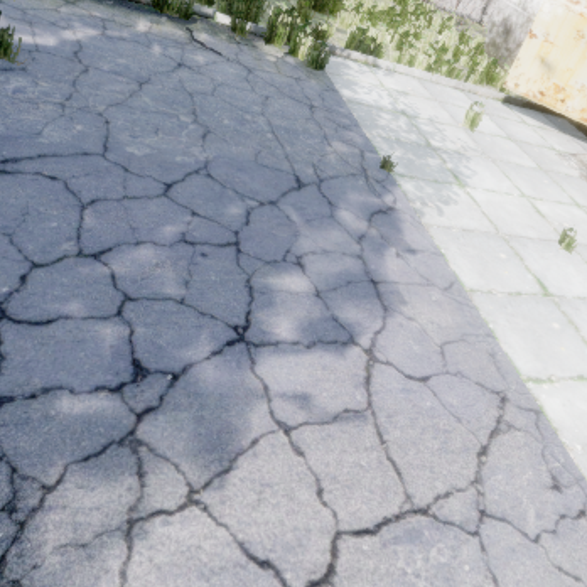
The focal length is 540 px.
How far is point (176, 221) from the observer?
13.8 ft

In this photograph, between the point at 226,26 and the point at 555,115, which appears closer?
the point at 226,26

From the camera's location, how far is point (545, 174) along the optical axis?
24.4 ft

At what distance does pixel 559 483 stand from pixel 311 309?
76.9 inches

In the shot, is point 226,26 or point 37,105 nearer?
point 37,105

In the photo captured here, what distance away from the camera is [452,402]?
3458 millimetres

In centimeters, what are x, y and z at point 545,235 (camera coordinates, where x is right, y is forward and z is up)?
(293, 582, 68)

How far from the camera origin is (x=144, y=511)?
2.54 meters

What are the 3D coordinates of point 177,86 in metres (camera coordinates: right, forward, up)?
(-1.20, 6.13, 2.28)

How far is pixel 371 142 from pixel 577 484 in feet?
15.0

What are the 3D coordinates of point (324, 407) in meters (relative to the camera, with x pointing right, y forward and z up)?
(0.21, 3.19, -0.66)

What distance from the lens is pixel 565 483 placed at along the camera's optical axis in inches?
124

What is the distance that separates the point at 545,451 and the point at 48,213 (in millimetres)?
3646

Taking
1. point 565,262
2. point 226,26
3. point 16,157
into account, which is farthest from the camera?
point 226,26

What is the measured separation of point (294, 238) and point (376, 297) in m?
0.86

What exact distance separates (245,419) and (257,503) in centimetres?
48

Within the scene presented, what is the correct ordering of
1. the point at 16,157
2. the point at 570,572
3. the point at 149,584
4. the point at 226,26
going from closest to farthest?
1. the point at 149,584
2. the point at 570,572
3. the point at 16,157
4. the point at 226,26

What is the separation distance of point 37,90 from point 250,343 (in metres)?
3.40

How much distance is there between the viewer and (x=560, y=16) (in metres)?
8.15

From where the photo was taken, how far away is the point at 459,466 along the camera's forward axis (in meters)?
3.08

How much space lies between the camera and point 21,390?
9.42 feet

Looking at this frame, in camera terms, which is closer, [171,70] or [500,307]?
[500,307]

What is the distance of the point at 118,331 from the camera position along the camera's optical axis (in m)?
3.29
